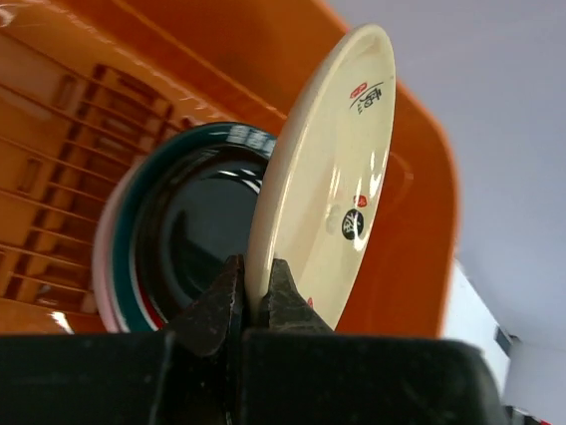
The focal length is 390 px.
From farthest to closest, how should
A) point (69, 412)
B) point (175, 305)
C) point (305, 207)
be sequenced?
point (175, 305), point (305, 207), point (69, 412)

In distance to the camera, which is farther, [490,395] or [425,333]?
[425,333]

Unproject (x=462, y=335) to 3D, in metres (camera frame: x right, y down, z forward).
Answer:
(0.338, 0.232, 0.733)

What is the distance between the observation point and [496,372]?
0.839 m

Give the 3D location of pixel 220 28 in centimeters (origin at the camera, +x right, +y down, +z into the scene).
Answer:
(-4.3, -12.6, 27.0)

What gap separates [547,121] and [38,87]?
19.43 inches

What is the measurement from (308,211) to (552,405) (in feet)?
3.163

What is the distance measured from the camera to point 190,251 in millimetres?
263

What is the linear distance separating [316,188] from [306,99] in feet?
0.242

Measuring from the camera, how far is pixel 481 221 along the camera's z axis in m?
0.636

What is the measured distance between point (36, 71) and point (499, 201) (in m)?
0.586

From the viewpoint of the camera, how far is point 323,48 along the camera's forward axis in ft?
0.874

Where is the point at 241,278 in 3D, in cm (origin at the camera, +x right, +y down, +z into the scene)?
(-1.2, 2.0, 11.7)

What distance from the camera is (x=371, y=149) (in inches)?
8.52

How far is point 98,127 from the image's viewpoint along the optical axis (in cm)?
28.1

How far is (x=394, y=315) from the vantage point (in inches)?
13.26

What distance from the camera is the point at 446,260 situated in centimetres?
32.5

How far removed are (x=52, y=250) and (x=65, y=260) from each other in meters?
0.011

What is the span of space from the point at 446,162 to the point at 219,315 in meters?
0.291

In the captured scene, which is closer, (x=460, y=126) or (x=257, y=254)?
(x=257, y=254)

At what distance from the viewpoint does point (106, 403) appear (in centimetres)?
3.0

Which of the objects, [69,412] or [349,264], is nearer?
[69,412]

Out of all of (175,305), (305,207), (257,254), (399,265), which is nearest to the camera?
(257,254)
